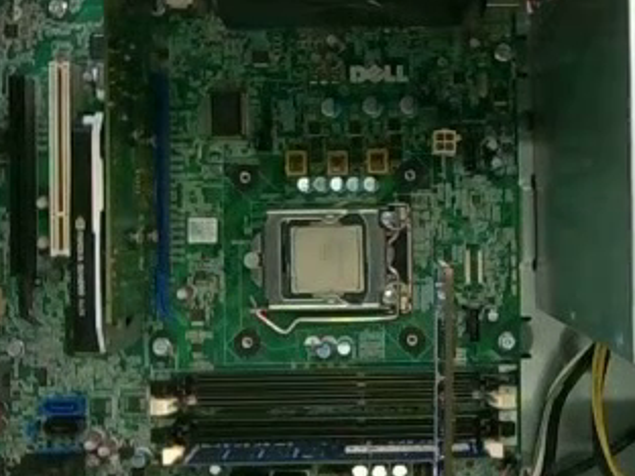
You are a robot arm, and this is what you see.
### Hey, how wide's the CPU socket? No need to be exact. Write numbers in words.
Five centimetres

### how long the CPU socket in real life
No need to be exact. Write numbers in words.
Seven centimetres

